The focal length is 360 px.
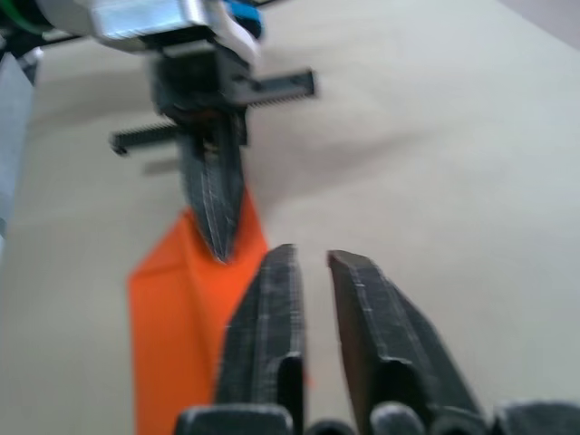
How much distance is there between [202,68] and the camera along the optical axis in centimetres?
16.7

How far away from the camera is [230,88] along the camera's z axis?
0.559 ft

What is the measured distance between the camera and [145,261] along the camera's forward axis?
169 millimetres

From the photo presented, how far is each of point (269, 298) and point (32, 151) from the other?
0.230 m

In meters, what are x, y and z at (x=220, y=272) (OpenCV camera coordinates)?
(-0.032, 0.027, 0.165)

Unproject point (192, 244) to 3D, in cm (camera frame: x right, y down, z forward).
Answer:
(-4.8, 1.4, 17.4)

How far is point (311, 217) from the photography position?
164 millimetres

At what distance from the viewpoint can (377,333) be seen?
0.064 m

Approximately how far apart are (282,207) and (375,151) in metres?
0.057

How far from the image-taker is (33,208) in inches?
7.69

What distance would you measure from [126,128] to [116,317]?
0.422 ft

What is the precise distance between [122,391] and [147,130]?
13.2 centimetres

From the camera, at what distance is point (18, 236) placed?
7.28 inches

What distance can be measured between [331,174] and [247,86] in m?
0.059

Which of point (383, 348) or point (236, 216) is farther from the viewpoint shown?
point (236, 216)

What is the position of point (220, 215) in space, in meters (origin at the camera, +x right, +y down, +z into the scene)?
(-0.034, 0.000, 0.173)

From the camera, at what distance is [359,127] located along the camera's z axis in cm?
19.4

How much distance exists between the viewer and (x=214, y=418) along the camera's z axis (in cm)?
4.6

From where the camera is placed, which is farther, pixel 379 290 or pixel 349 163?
pixel 349 163

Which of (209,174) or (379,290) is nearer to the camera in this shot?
(379,290)

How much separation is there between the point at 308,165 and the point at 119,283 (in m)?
0.107
